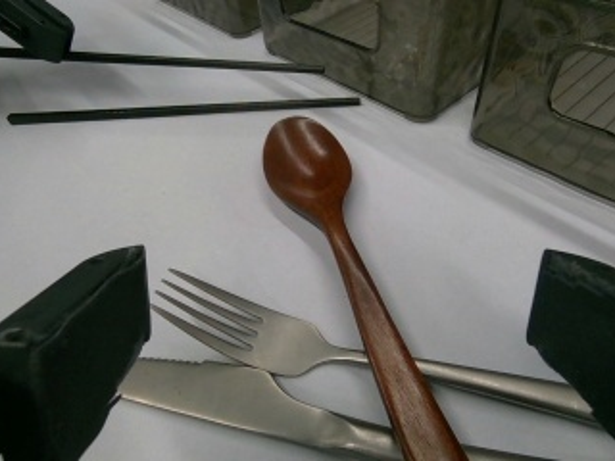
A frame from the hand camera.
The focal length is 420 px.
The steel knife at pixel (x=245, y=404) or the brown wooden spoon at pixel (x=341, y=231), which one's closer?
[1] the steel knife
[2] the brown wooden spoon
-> 1
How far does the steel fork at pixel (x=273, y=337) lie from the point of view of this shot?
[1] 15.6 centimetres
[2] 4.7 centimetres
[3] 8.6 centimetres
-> 1
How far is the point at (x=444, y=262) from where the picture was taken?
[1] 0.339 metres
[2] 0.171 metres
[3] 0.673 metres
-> 2
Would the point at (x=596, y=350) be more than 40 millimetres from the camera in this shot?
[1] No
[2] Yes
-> 2
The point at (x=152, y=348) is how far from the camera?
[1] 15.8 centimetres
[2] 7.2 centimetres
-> 1
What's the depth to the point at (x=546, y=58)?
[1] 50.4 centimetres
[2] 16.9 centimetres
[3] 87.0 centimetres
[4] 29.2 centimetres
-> 2
